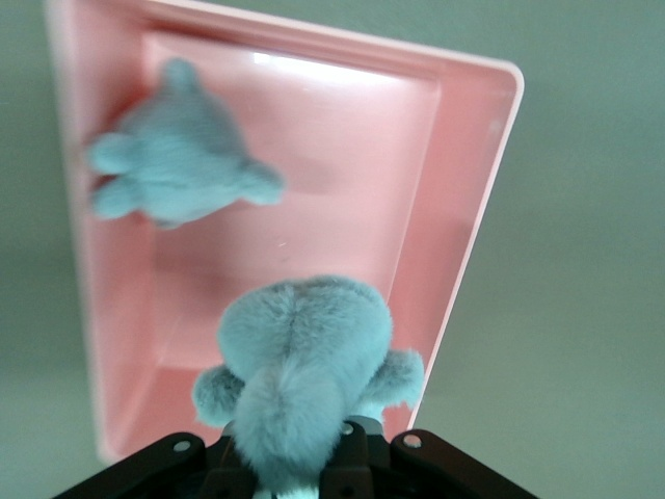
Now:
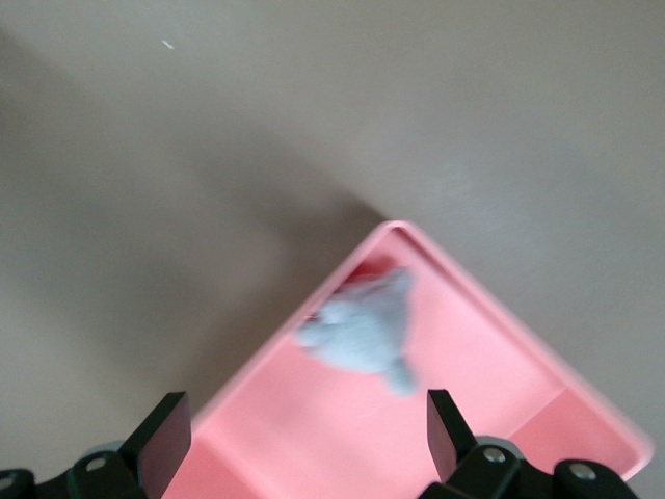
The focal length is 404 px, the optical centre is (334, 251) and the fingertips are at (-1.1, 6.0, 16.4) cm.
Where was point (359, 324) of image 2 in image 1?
[157, 153]
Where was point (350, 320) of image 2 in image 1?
[143, 155]
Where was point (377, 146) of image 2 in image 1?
out of view
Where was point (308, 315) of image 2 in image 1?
[89, 181]
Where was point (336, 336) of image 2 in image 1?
[144, 183]
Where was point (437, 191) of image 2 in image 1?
out of view
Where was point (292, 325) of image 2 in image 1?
[80, 204]
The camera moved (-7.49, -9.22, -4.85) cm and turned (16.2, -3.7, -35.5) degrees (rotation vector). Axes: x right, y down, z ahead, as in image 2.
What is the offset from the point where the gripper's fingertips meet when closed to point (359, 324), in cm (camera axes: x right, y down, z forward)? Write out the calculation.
In image 1: (157, 153)
Lens distortion: small
Without the rotation = (157, 153) rotated by (-16.2, 3.7, 35.5) degrees = (244, 193)
Parallax in y = 193 - 324 = -131 px
Pixels from centre = 193 - 251 = -58 px
Depth = (focal length * move down - pixels from centre * move ahead) / parallax = (404 * (-9.22) - (-58) * (-4.85)) / (-131) = (-3724.88 - 281.3) / (-131) = -4006.18 / (-131) = 30.6 cm
Right of the camera = (x - centre x) * depth / focal length = (359 - 334) * 30.6 / 404 = 1.9 cm
Down from the camera = (y - centre y) * depth / focal length = (324 - 251) * 30.6 / 404 = 5.5 cm
Offset = (right, down, depth) - fingertips = (1.9, 5.5, 30.6) - (-1.1, 6.0, 16.4) = (3.0, -0.5, 14.2) cm
If I closed now, would that point be between the fingertips? no
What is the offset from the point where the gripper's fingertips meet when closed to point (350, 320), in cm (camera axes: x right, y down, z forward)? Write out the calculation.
In image 1: (143, 155)
Lens distortion: small
Without the rotation = (143, 155) rotated by (-16.2, 3.7, 35.5) degrees = (233, 187)
Parallax in y = 187 - 320 = -133 px
Pixels from centre = 187 - 251 = -64 px
Depth = (focal length * move down - pixels from centre * move ahead) / parallax = (404 * (-9.22) - (-64) * (-4.85)) / (-133) = (-3724.88 - 310.4) / (-133) = -4035.28 / (-133) = 30.3 cm
Right of the camera = (x - centre x) * depth / focal length = (350 - 334) * 30.3 / 404 = 1.2 cm
Down from the camera = (y - centre y) * depth / focal length = (320 - 251) * 30.3 / 404 = 5.2 cm
Offset = (right, down, depth) - fingertips = (1.2, 5.2, 30.3) - (-1.1, 6.0, 16.4) = (2.3, -0.8, 13.9) cm
If I closed now, would that point be between the fingertips? no
